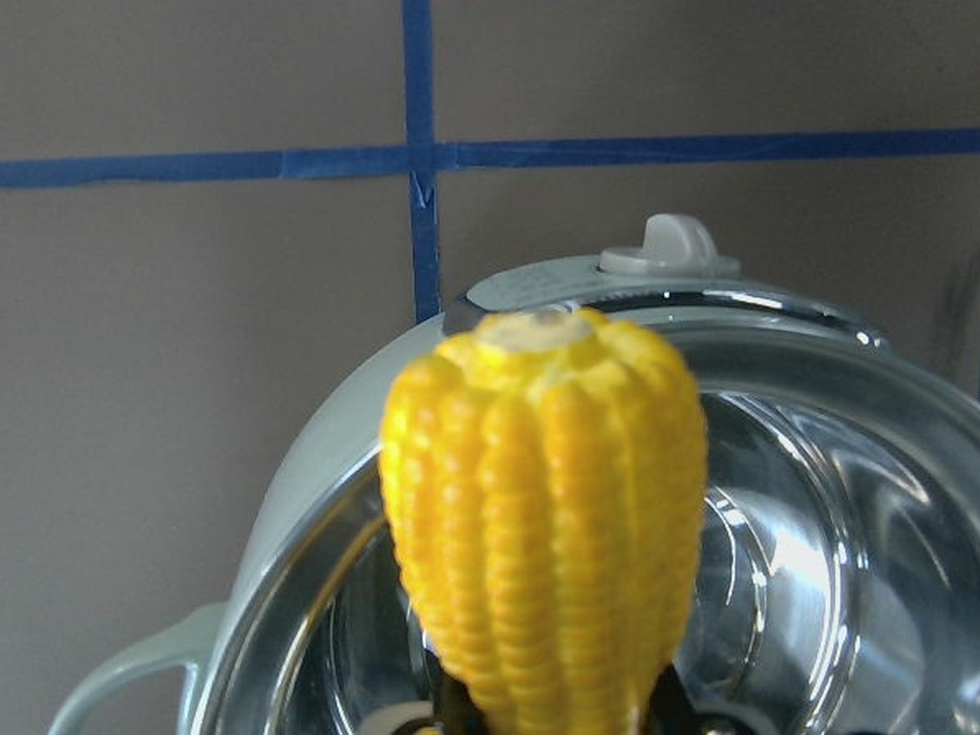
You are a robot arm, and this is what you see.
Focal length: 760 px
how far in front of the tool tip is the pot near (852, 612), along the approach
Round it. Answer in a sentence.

The axial distance from the jaws to the pot near (852, 612) is 10 centimeters.

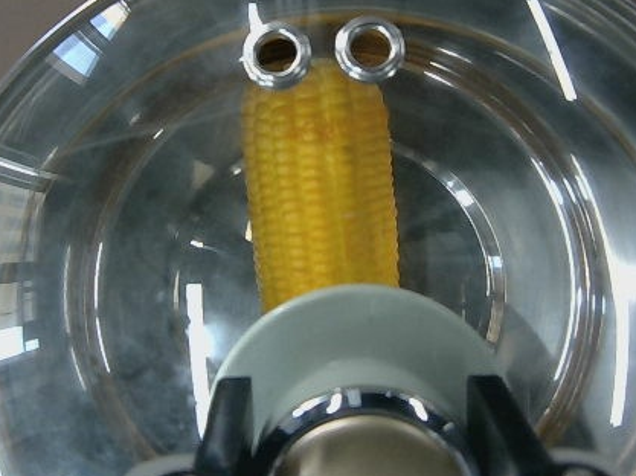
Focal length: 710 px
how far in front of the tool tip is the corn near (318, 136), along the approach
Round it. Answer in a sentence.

The axial distance from the jaws to the corn near (318, 136) is 7 centimeters.

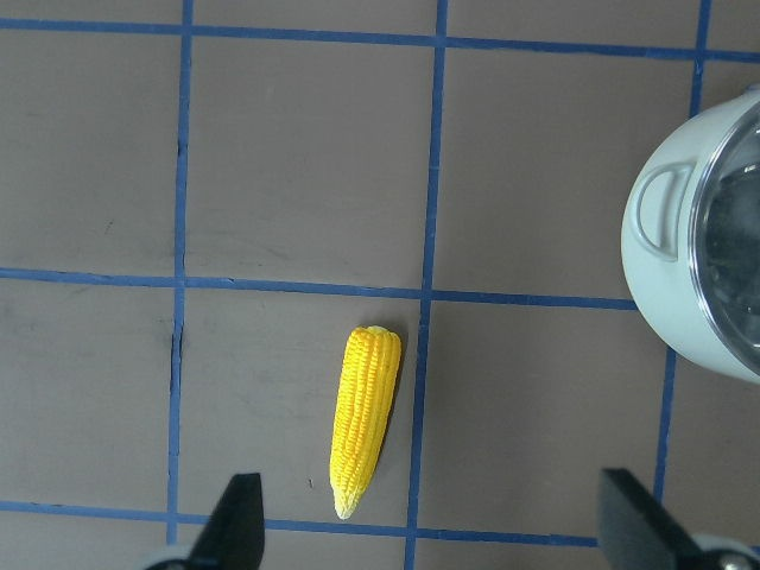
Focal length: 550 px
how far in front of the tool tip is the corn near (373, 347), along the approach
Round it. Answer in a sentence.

The axial distance from the jaws to the corn near (373, 347) is 33 centimeters.

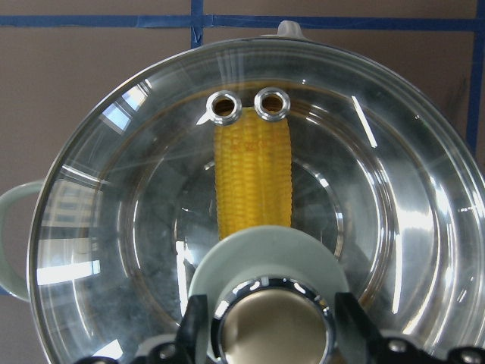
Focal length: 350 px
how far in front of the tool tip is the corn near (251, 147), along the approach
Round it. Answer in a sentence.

The axial distance from the jaws to the corn near (251, 147) is 6 centimeters.

